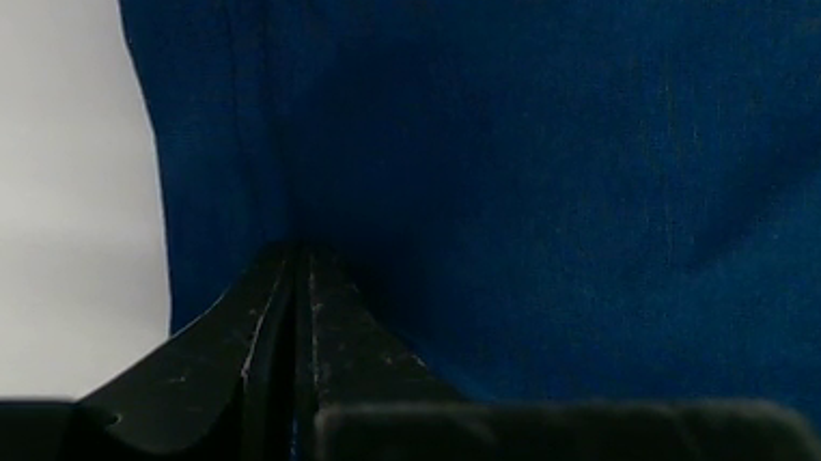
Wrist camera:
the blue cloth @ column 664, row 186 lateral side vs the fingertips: right
